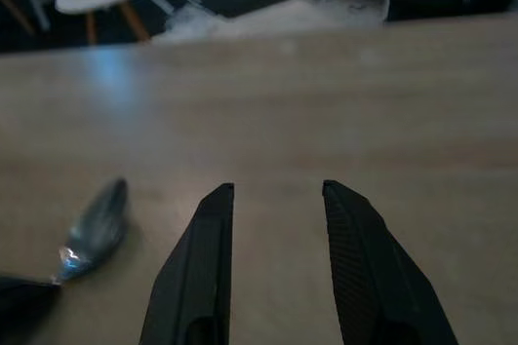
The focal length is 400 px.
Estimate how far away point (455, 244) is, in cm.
18.7
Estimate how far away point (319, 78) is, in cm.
33.1
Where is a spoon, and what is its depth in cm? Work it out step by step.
Pixel: (95, 221)
Endpoints: (59, 282), (128, 192)
Span in pixels = sqrt((128 - 59)**2 + (282 - 192)**2) = 113 px
True span ~ 6.3 cm
Distance = focal length * true span / span in pixels = 400 * 6.3 / 113 = 22.3 cm
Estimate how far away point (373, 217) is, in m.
0.085
